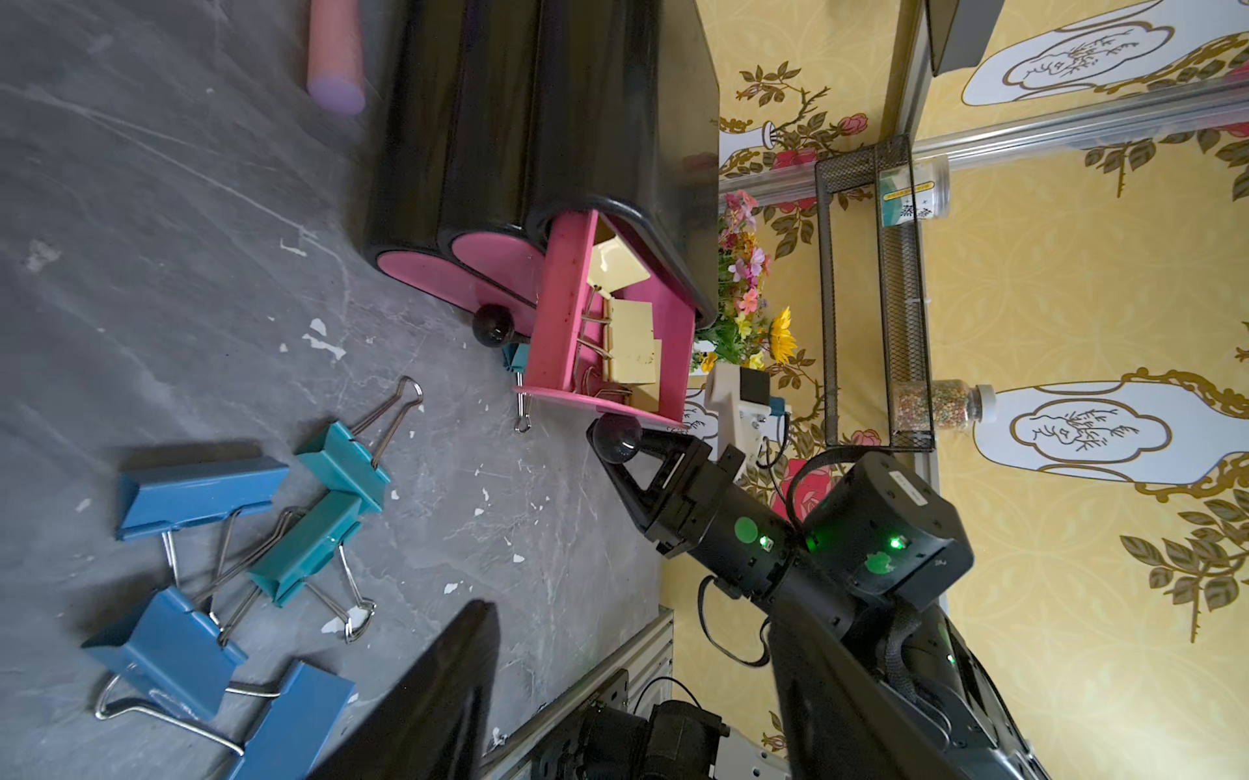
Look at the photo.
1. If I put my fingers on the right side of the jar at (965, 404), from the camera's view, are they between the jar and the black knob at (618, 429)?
No.
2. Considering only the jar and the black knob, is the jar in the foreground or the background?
The background.
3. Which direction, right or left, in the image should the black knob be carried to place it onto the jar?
Right.
